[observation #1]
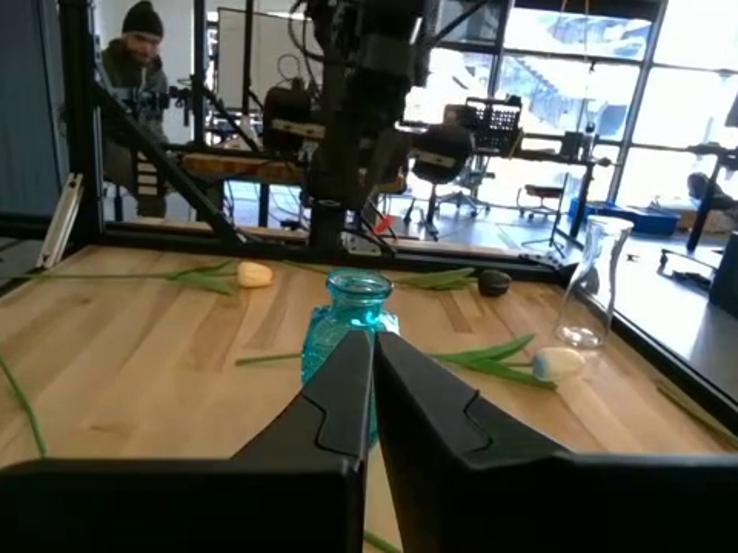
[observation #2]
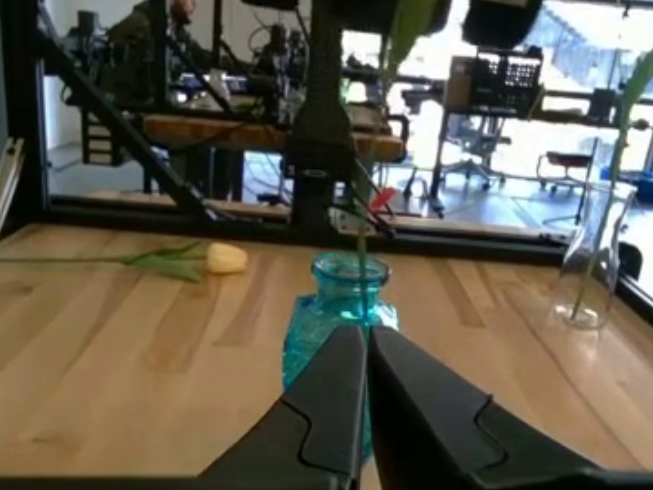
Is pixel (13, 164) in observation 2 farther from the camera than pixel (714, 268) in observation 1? No
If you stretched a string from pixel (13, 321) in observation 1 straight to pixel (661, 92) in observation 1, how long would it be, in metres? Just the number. 5.16
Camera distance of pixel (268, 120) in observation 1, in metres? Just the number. 0.44
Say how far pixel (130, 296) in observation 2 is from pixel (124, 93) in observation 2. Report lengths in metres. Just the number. 1.44
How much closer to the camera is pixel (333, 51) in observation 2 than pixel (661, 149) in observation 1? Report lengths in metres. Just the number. 3.78
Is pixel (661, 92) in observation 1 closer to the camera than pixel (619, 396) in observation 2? No
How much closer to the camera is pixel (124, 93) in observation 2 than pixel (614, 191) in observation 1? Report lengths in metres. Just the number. 2.78
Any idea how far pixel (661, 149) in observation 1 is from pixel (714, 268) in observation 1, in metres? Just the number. 1.41
